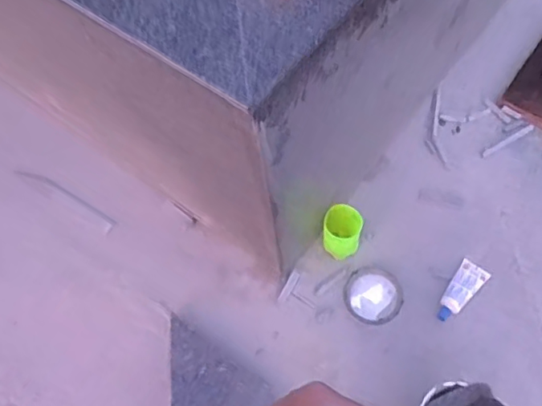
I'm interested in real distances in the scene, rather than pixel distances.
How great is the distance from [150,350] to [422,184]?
51.7cm

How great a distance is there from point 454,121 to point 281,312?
1.569 feet

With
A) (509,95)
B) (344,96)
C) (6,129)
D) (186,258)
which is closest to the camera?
(344,96)

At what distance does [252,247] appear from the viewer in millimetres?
875

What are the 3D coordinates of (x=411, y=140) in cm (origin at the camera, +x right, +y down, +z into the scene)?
(25.3, -11.2, 99.1)

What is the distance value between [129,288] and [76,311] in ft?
0.289

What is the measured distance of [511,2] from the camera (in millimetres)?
1138

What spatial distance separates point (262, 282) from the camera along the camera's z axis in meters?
0.885

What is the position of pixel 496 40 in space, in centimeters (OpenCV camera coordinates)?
(45.3, -32.6, 108.5)

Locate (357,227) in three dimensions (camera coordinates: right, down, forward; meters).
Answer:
(0.135, 0.038, 0.866)

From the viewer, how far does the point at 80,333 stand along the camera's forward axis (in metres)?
0.902

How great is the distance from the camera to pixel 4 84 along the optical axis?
1.161 meters

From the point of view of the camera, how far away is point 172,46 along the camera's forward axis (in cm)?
54.7

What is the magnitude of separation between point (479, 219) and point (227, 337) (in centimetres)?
45.3

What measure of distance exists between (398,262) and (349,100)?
1.028ft

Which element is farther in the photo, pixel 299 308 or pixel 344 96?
pixel 299 308

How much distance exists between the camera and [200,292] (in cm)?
90.8

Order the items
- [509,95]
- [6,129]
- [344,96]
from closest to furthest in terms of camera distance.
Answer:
[344,96] → [509,95] → [6,129]

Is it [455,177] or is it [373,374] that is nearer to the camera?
[373,374]

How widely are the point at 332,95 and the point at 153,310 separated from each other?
46.9 cm

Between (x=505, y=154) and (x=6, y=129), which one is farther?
(x=6, y=129)

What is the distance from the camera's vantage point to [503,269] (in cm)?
87.9

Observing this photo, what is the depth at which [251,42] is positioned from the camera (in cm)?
54.6
